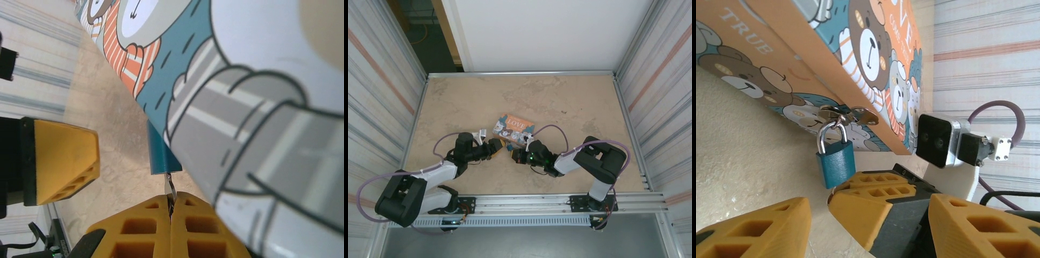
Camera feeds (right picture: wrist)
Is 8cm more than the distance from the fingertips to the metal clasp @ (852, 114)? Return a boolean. true
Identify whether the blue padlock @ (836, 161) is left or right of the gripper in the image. Left.
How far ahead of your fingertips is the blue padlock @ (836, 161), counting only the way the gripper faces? 4cm along the approach axis.
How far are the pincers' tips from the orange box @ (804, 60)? Approximately 7cm.
